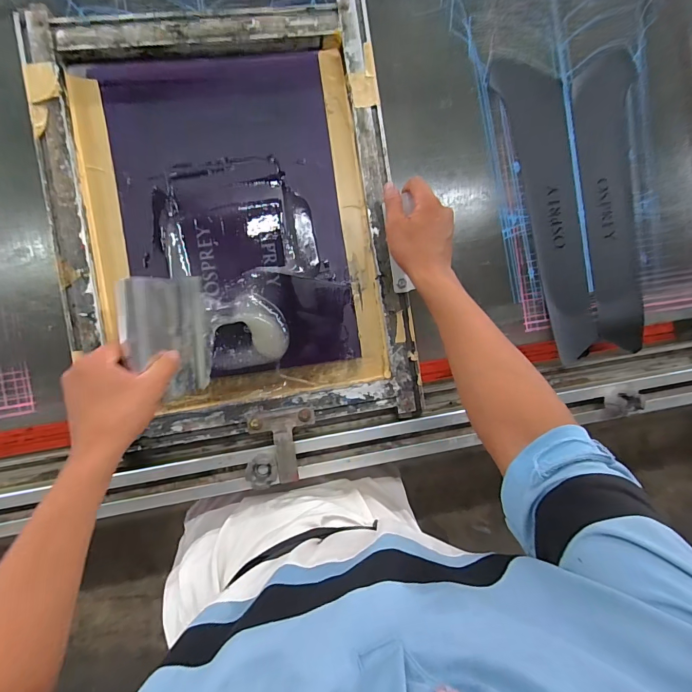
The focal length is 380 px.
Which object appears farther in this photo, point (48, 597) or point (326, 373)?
point (326, 373)

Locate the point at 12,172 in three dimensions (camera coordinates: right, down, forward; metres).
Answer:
(-0.416, -0.217, 0.476)

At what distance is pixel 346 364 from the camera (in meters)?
0.53

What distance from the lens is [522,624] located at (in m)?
0.23

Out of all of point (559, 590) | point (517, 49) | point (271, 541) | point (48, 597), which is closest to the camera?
point (559, 590)

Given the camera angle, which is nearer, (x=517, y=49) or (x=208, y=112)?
(x=208, y=112)

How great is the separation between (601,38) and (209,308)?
0.68 meters

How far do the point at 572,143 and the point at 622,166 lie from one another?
0.278 ft

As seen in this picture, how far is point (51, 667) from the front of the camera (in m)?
0.28

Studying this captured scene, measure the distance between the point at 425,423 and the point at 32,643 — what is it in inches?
17.06

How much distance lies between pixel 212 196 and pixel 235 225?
4.8cm

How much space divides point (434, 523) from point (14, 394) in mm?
1282

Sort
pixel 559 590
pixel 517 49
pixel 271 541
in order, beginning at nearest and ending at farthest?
pixel 559 590
pixel 271 541
pixel 517 49

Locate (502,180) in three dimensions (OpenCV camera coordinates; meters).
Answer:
(0.223, -0.235, 0.542)

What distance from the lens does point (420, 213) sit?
1.426 feet

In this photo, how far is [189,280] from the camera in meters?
0.45

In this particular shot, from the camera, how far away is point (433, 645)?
0.709ft

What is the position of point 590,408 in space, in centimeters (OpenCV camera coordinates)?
(36.2, 9.3, 56.5)

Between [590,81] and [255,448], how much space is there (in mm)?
699

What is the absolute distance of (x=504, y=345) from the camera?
37.4cm

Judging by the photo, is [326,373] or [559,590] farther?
[326,373]

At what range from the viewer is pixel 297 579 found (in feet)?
1.02

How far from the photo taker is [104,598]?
125.9 cm
